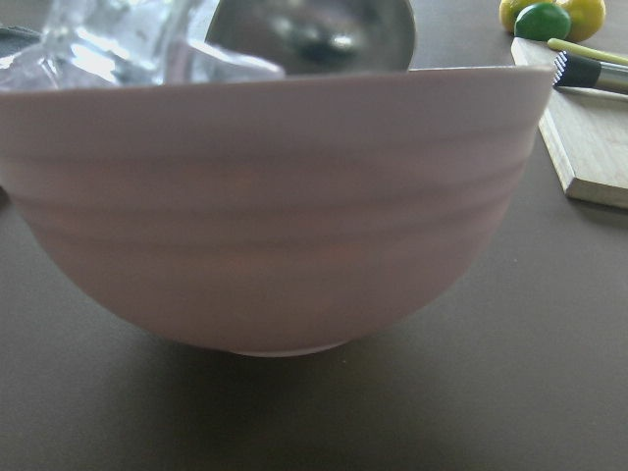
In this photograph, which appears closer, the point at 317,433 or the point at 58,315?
the point at 317,433

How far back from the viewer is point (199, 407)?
0.602ft

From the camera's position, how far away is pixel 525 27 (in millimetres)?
557

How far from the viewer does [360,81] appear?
3.57 inches

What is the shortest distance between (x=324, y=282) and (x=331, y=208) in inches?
0.89

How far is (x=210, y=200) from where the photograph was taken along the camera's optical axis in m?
0.101

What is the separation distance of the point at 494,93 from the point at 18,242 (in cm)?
24.7

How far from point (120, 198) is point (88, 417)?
115mm

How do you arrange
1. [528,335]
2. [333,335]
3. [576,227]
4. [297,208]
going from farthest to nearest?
[576,227] → [528,335] → [333,335] → [297,208]

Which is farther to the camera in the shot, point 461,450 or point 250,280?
point 461,450

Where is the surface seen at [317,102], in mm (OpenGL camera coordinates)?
(1, 27, -91)

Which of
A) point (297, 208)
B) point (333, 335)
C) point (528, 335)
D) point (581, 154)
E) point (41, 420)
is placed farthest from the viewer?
point (581, 154)

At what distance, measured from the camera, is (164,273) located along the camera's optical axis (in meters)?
0.117

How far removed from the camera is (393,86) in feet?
0.305

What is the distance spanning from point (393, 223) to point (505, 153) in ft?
0.121

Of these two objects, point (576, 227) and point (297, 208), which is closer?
point (297, 208)

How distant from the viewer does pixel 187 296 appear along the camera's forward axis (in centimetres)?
12.1

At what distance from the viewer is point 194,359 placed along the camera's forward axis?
200mm

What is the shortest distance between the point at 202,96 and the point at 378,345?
156 mm

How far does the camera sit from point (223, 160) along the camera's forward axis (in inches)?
3.74

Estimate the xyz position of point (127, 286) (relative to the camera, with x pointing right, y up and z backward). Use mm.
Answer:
(-51, -13, -124)

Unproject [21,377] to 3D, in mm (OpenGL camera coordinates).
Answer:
(-120, -57, -187)
